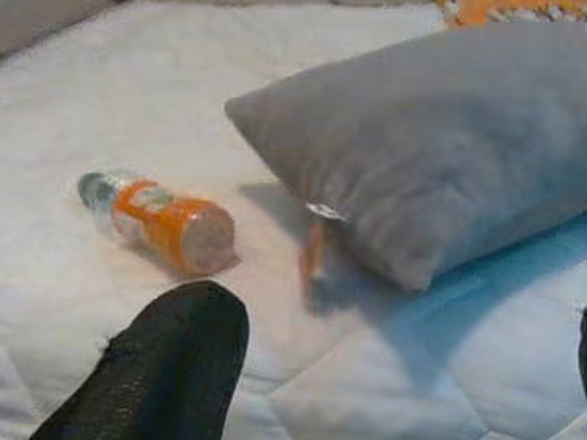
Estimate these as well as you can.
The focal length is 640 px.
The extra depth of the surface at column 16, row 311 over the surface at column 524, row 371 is 6 centimetres.
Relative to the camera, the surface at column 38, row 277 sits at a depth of 51 centimetres.
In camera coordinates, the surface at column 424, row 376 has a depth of 43 centimetres.
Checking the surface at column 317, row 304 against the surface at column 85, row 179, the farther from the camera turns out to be the surface at column 85, row 179.
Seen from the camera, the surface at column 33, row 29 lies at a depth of 112 centimetres.
